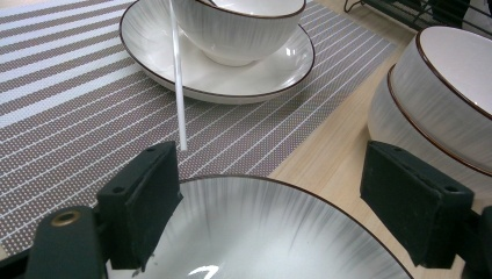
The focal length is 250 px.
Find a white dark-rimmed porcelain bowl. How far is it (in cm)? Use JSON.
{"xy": [238, 31], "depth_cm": 18.6}
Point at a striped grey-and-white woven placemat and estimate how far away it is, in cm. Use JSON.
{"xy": [87, 112], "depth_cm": 19.2}
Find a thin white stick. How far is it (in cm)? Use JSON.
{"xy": [180, 101], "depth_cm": 16.9}
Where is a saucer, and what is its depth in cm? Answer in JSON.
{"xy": [219, 84], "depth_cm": 22.8}
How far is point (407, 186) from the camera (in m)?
0.072
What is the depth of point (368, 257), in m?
0.129
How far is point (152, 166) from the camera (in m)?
0.077
